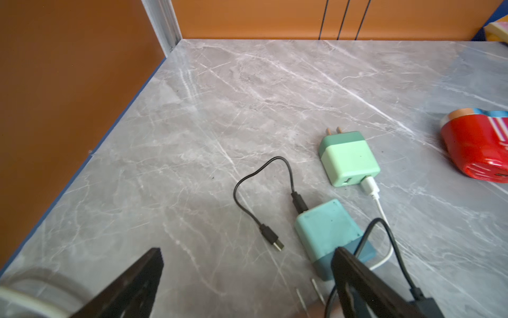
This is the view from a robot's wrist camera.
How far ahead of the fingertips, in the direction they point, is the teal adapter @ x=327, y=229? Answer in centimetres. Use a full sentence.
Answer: In the gripper's forward direction, the gap from the tips to the teal adapter @ x=327, y=229 measures 3.5 centimetres.
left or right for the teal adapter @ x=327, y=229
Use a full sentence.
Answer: With the gripper as reference, the teal adapter @ x=327, y=229 sits to the right.
